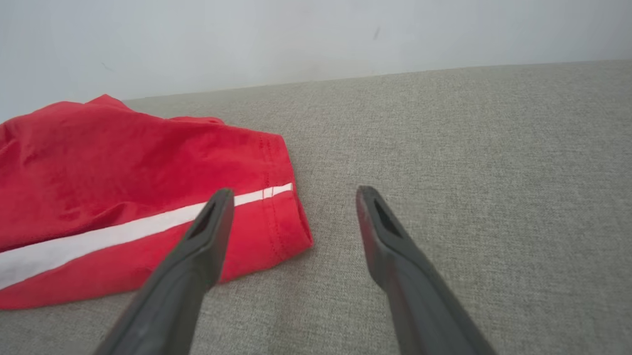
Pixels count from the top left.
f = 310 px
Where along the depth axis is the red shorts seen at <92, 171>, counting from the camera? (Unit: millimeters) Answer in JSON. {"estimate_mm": 191}
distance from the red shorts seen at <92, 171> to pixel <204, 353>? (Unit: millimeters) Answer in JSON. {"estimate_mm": 135}
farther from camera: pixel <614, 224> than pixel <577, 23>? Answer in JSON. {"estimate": false}
